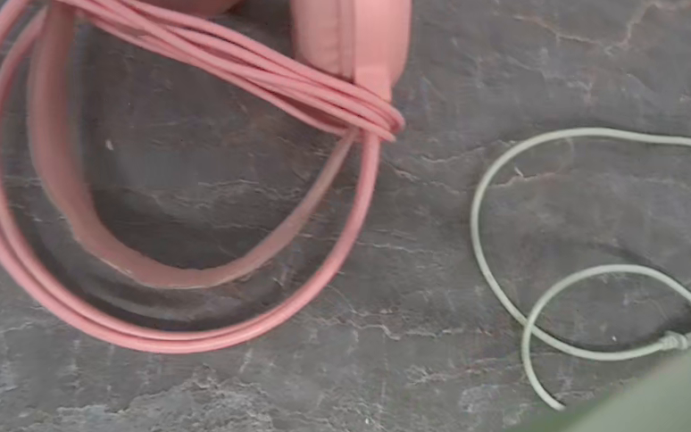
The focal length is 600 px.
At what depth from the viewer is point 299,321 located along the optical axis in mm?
308

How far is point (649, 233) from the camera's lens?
354mm

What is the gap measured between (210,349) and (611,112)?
272 mm

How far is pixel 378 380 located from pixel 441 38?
18.8 centimetres

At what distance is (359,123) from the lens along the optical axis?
0.870 ft

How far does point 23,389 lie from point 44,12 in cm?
15.5

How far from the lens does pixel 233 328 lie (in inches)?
11.20

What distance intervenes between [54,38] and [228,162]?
9.0cm

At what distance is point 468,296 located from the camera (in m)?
0.326

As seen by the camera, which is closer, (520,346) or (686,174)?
(520,346)

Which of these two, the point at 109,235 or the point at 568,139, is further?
the point at 568,139

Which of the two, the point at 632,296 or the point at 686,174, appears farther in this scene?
the point at 686,174

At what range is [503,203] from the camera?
13.44 inches

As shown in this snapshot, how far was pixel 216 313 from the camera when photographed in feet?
0.989

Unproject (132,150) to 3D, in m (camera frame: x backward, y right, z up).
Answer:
(-0.313, -0.105, 0.029)

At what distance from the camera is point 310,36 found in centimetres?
25.8

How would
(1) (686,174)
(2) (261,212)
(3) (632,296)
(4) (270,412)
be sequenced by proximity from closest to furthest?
1. (4) (270,412)
2. (2) (261,212)
3. (3) (632,296)
4. (1) (686,174)

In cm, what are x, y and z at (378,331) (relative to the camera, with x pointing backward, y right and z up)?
(-31.3, 1.9, -5.9)

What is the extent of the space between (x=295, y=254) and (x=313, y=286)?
2.8cm

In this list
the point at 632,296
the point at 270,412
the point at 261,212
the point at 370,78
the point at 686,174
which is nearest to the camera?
the point at 370,78

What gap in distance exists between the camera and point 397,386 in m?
0.308

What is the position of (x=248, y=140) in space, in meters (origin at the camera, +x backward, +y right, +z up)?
(-0.324, -0.049, 0.035)

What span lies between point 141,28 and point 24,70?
0.313 feet
